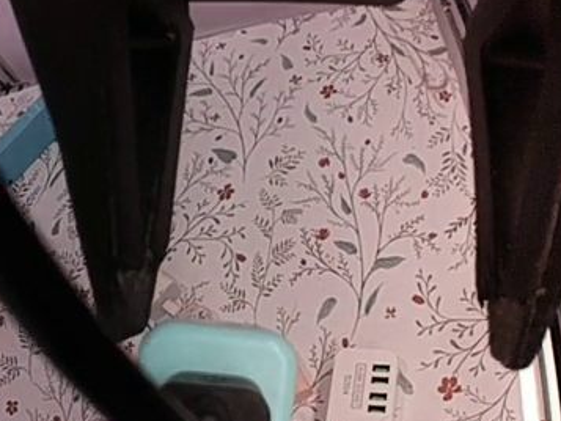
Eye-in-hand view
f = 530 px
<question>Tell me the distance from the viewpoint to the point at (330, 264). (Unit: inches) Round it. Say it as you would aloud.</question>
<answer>Nineteen inches.</answer>
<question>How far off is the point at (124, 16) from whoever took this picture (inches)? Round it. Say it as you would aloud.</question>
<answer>Three inches.</answer>
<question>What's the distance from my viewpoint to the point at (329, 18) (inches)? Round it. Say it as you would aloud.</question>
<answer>Twenty-six inches.</answer>
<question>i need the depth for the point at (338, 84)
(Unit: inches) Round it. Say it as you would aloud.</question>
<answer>Twenty-three inches.</answer>
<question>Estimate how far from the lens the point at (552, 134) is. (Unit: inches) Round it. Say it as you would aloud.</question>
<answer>Three inches.</answer>
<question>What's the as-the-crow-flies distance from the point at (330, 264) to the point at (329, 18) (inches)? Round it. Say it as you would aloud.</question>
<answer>Fourteen inches.</answer>
